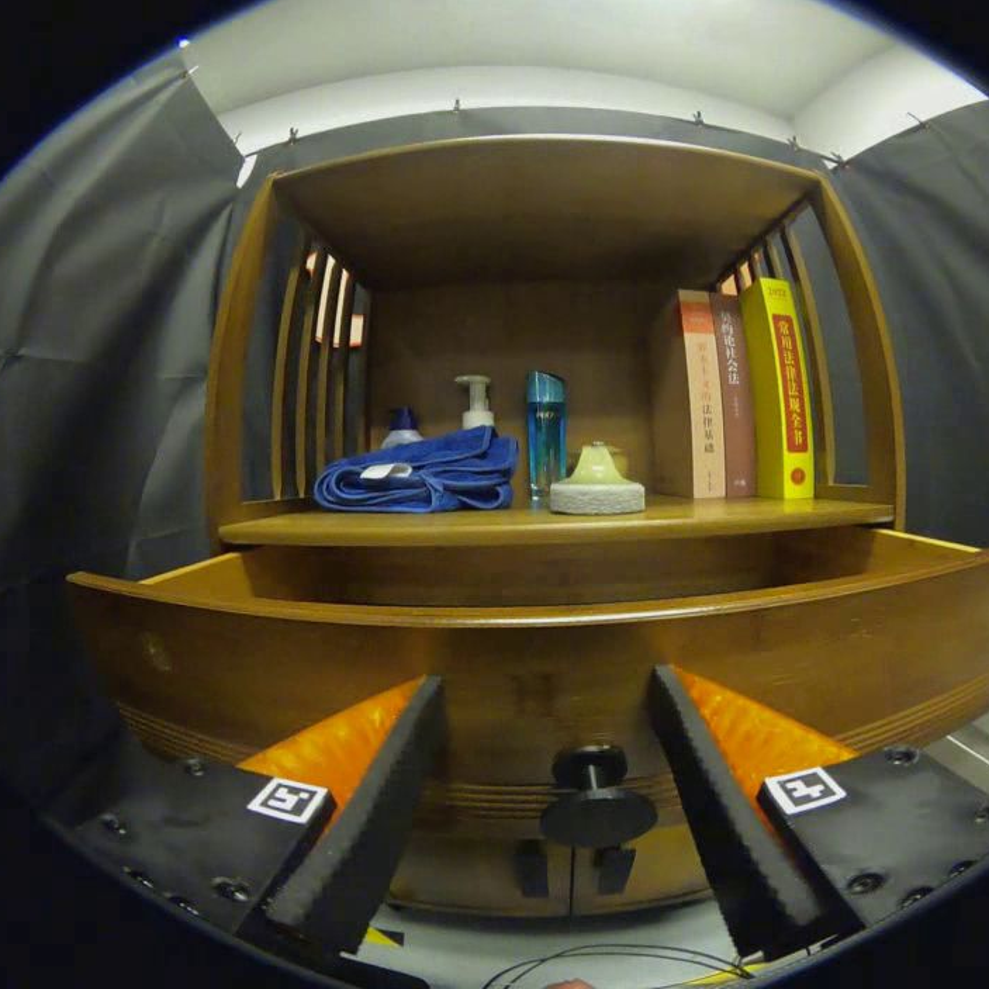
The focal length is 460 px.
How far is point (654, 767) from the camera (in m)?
0.152
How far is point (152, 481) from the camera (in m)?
0.766
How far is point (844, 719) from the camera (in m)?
0.153
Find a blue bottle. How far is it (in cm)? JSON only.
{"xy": [546, 414], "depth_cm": 64.5}
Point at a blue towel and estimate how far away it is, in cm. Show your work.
Pixel: (464, 463)
Opposite edges: (318, 477), (515, 466)
Size in the image = √((515 - 318)² + (477 - 466)²) = 197 px
Real size ≈ 20.4 cm
Depth = focal length × real size / size in the image = 460 × 20.4 / 197 = 47.6 cm
